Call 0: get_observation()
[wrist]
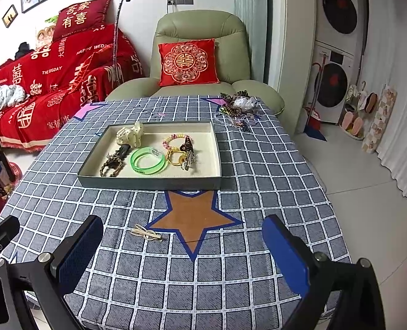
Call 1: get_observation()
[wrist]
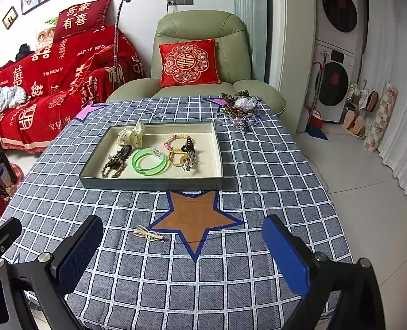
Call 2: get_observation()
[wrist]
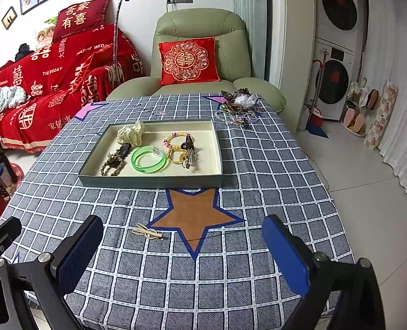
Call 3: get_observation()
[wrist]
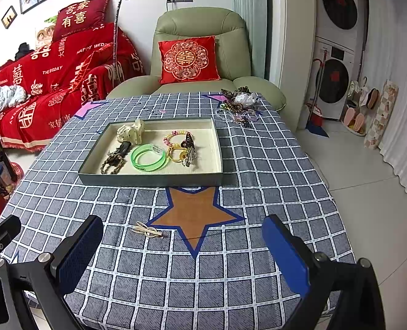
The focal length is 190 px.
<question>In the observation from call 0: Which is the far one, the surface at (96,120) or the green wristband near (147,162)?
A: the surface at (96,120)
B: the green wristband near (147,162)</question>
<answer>A</answer>
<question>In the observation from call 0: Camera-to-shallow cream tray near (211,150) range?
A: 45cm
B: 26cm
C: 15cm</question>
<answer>A</answer>
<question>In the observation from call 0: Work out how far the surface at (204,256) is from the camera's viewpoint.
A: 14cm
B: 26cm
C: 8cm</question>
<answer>B</answer>
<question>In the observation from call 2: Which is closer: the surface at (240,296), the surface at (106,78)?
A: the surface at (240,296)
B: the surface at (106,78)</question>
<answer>A</answer>
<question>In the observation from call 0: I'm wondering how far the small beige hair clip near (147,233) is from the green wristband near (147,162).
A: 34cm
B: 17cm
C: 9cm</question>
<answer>B</answer>
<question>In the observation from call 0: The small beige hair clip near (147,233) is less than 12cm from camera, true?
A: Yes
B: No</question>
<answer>B</answer>
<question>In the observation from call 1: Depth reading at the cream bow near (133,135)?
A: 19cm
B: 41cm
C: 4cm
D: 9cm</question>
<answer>B</answer>
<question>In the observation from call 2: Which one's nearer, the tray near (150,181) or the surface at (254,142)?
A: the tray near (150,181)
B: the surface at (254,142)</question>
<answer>A</answer>
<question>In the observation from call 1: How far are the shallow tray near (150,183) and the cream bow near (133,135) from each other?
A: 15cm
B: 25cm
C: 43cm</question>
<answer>A</answer>
